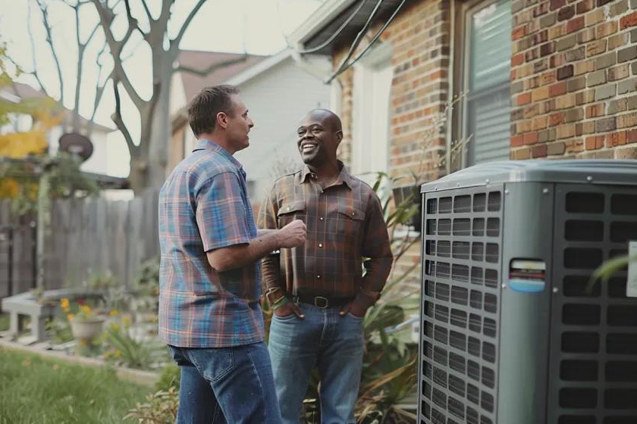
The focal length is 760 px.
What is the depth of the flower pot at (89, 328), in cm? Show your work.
Edges: (69, 321), (104, 321)
True size ≈ 34.0 cm
Size in the image = 104 - 69 = 35 px
Distance from the camera = focal length × true size / size in the image = 760 × 34.0 / 35 = 738.3 cm
